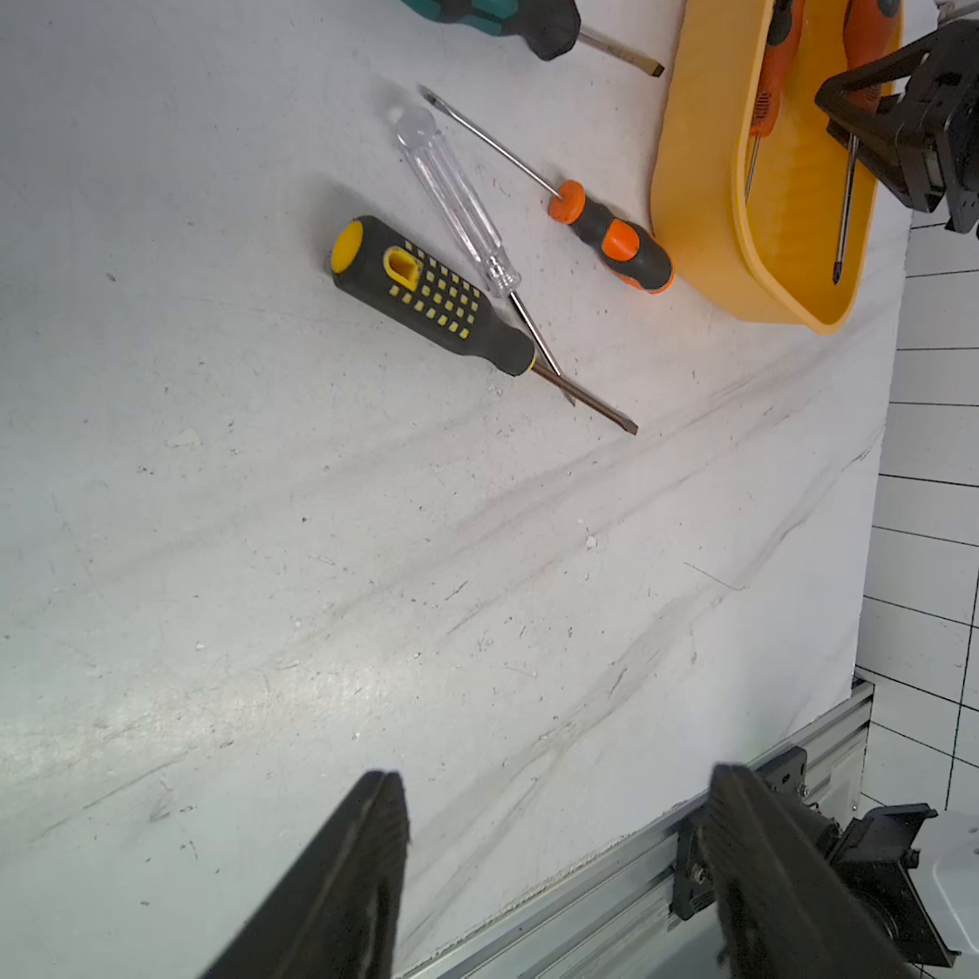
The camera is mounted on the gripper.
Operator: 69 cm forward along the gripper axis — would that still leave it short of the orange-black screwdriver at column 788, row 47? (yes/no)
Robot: No.
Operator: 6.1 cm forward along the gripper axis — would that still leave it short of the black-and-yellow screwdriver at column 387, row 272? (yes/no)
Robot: Yes.
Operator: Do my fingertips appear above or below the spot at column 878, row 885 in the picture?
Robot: Above.
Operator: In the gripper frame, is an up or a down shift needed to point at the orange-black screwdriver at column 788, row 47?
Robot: Up.
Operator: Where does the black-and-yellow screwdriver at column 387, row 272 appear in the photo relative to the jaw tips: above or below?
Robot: Above.
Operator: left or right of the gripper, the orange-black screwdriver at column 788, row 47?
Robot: Right.
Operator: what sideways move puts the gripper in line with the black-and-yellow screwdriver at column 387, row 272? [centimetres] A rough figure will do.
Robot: 5 cm left.
